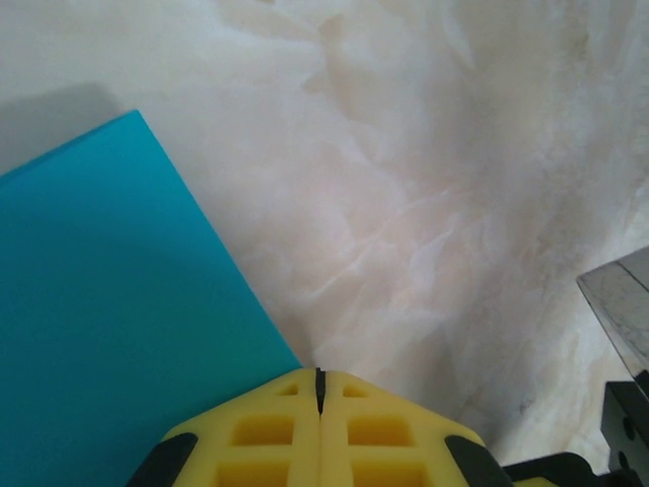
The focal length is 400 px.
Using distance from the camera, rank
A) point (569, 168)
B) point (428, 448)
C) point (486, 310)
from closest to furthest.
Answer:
point (428, 448) → point (486, 310) → point (569, 168)

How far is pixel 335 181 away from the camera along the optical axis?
0.306ft

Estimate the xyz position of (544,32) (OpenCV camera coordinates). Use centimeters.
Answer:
(8.2, -7.7, 14.2)

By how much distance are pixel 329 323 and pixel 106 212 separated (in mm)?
56

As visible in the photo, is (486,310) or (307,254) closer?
(307,254)

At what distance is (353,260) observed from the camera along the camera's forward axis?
0.100 m

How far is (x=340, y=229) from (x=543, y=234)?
0.109 meters

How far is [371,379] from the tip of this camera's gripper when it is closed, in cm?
2.2

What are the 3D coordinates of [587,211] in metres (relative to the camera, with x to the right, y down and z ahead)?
(0.128, -0.017, 0.188)

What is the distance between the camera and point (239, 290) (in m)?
0.078

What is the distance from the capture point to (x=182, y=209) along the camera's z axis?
0.069 meters

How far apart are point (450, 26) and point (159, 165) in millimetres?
92

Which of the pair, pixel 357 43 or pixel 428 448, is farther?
pixel 357 43

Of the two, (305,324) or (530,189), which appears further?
(530,189)

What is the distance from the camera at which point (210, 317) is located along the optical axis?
7.5 centimetres

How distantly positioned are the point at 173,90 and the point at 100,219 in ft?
0.084

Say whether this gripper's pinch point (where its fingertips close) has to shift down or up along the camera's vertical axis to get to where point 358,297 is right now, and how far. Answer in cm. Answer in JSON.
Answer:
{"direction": "up", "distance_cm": 2.1}

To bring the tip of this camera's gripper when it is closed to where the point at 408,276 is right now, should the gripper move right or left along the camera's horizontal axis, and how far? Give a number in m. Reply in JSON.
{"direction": "right", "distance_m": 0.025}

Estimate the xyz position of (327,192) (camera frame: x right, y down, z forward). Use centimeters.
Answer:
(0.2, -1.3, 9.2)

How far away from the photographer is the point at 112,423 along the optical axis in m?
0.068

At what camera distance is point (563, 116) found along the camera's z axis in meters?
0.160

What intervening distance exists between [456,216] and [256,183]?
0.071 meters

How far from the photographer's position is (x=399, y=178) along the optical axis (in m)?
0.106

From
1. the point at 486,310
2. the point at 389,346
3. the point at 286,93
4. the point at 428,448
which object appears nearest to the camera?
the point at 428,448

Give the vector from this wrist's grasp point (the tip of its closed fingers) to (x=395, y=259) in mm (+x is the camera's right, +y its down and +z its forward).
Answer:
(21, -31, 16)

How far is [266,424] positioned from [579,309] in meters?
0.188

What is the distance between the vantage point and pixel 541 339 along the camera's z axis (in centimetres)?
17.4
